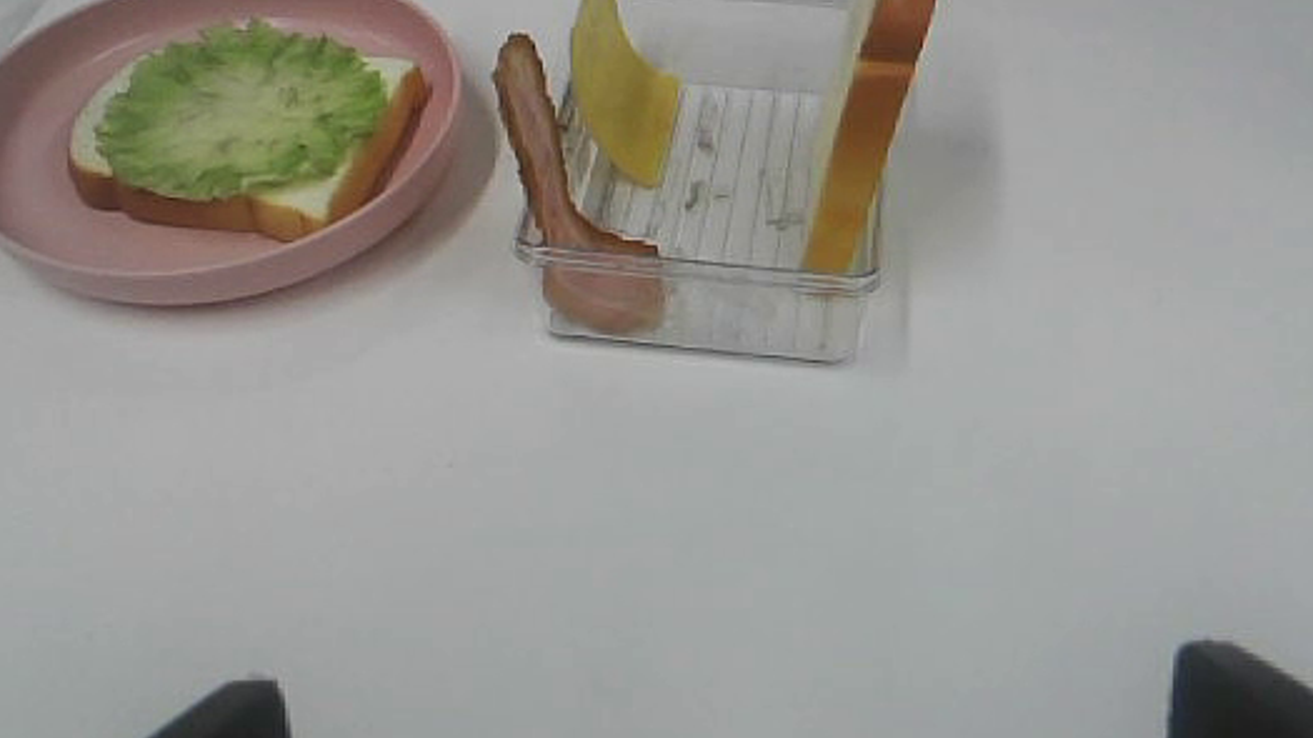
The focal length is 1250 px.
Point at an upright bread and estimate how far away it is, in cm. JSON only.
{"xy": [876, 83], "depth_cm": 42.7}
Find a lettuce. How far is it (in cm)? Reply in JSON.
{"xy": [238, 106], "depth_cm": 52.7}
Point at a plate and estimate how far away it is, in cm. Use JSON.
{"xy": [213, 288], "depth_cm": 47.5}
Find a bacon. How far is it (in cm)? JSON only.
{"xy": [553, 193], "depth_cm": 45.5}
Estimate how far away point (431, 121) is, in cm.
54.7
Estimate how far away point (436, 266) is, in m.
0.510
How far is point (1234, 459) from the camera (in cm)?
45.1
